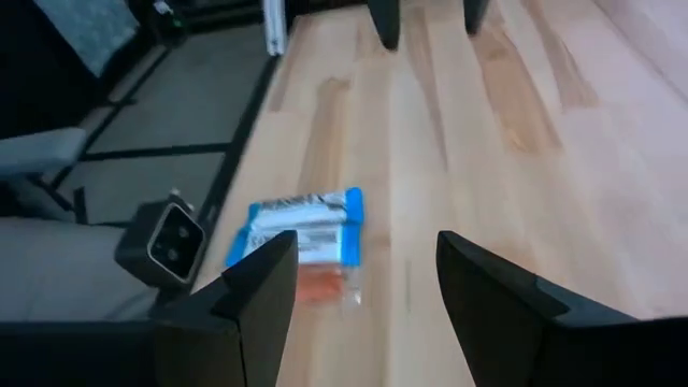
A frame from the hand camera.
| the spot at pixel 565,72 distance from viewpoint | 32.4 centimetres |
| sensor-to-spot at pixel 174,264 distance | 22.9 centimetres |
| front-most of the spot at pixel 435,239, the spot at pixel 160,120 | The spot at pixel 435,239 |
| depth of the spot at pixel 571,24 | 37.5 centimetres |
| deeper object, the spot at pixel 255,305 vs the spot at pixel 565,33 | The spot at pixel 565,33 |
